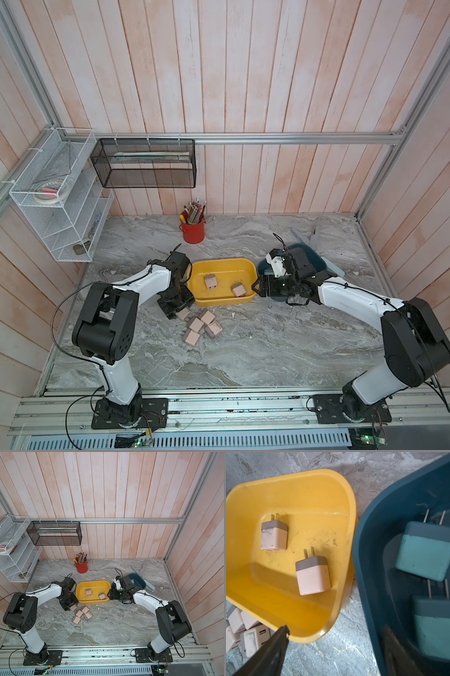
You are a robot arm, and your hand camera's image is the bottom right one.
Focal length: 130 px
(1) Please tell me if, in the camera image, the end effector must shift up or down to be aimed at the dark blue box near (415, 490).
Solution: up
(2) depth of the dark blue box near (415, 490)
Solution: 10.3 cm
(3) is the dark blue box near (415, 490) on the gripper's right side
Solution: yes
